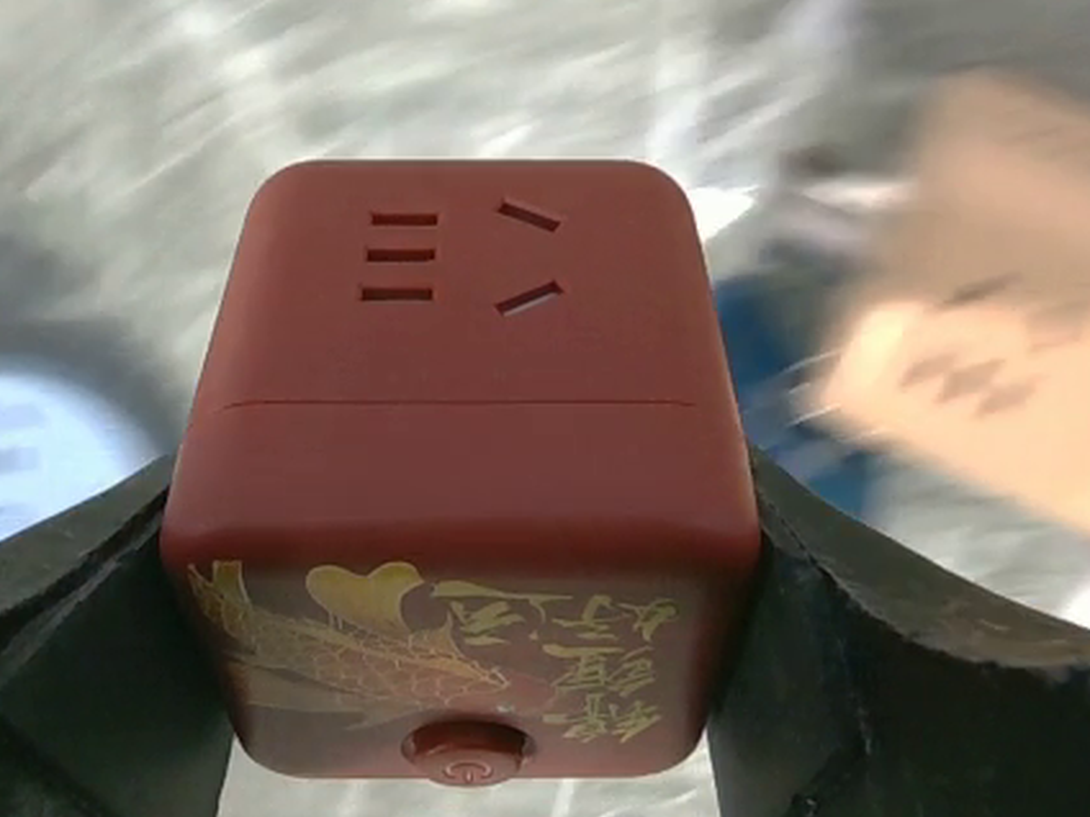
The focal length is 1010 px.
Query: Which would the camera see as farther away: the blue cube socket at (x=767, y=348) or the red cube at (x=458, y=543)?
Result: the blue cube socket
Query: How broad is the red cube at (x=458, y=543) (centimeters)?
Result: approx. 5.4 centimeters
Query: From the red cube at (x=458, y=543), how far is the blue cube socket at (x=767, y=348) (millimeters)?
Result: approx. 156 millimeters
